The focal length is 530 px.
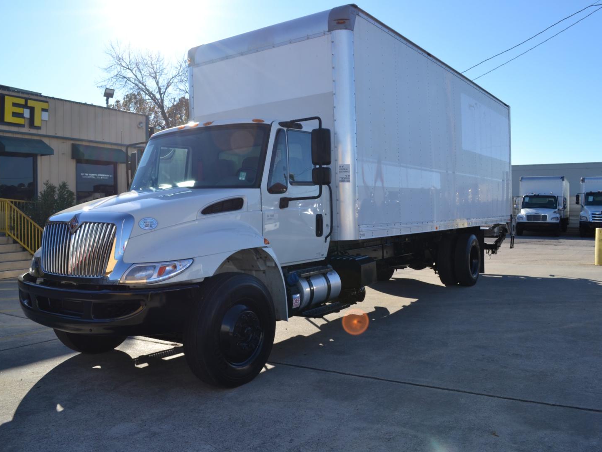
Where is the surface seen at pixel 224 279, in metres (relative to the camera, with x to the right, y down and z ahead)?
(-0.68, 0.48, 4.73)

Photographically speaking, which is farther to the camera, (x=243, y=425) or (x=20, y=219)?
(x=20, y=219)

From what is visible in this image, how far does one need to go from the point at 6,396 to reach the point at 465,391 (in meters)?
4.05

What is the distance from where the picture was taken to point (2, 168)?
54.2 ft

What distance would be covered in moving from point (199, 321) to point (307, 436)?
1.33m

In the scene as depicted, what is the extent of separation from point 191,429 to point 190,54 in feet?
18.5

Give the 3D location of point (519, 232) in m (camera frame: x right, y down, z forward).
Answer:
(12.77, 0.35, 30.79)

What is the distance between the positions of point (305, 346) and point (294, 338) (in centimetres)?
44

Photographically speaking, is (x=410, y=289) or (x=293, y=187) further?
(x=410, y=289)

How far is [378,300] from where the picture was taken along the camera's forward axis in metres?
9.46

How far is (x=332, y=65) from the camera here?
6.35 metres

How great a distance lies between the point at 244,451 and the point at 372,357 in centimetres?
251

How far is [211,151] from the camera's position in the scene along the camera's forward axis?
5640 mm

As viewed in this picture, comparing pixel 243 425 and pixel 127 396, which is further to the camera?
pixel 127 396

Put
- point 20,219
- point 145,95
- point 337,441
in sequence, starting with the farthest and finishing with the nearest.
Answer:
point 145,95, point 20,219, point 337,441

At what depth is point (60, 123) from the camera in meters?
17.9

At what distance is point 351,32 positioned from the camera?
6389 mm

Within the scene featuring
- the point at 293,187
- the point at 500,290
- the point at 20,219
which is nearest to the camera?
the point at 293,187

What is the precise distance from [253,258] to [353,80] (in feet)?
8.52

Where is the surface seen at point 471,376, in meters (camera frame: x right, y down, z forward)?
(1.62, 1.43, 5.01)

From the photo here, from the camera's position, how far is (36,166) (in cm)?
1723

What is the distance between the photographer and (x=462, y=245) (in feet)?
33.9

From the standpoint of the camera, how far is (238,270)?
5631mm
